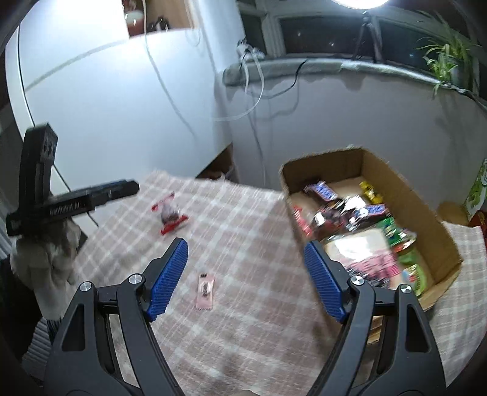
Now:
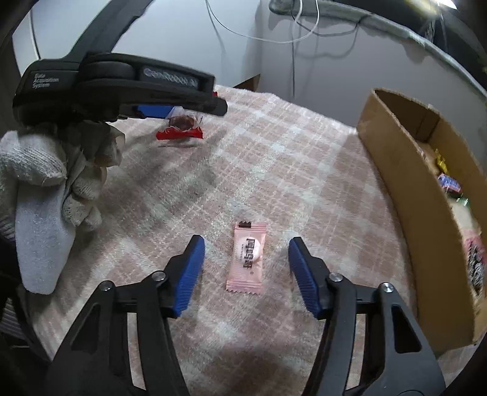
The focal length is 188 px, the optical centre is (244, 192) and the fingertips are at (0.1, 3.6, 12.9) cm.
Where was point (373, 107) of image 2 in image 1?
[283, 179]
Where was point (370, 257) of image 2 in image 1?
[280, 286]
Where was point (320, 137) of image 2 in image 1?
[253, 211]
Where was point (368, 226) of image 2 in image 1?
[280, 267]
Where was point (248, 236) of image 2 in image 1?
[205, 280]
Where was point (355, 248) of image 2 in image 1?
[268, 281]
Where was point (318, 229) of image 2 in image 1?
[244, 273]
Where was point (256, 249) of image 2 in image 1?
[209, 287]
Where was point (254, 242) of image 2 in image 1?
[207, 284]
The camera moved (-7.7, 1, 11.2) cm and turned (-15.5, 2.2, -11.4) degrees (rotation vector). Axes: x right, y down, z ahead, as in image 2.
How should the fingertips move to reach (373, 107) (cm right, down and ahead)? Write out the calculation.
Match in image 1: (283, 179)
Lens distortion: too large to triangulate
Depth by eye ≈ 13.9 cm
Right of the camera ≈ 12.8 cm
Down from the camera ≈ -8.4 cm
Offset = (right, down, depth) - fingertips = (12.8, -8.4, 13.9) - (0.1, 3.6, 12.9) = (12.7, -12.0, 1.0) cm
Between the fingers? no
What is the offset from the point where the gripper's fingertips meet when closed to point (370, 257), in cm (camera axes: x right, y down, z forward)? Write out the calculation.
Match in image 1: (280, 286)
Lens distortion: too large to triangulate
Depth by eye ≈ 11.1 cm
Right of the camera ≈ 9.4 cm
Down from the camera ≈ 4.9 cm
Offset = (right, down, depth) - fingertips = (9.4, 4.9, 11.1) - (0.1, 3.6, 12.9) = (9.3, 1.3, -1.8) cm
Between the fingers? no
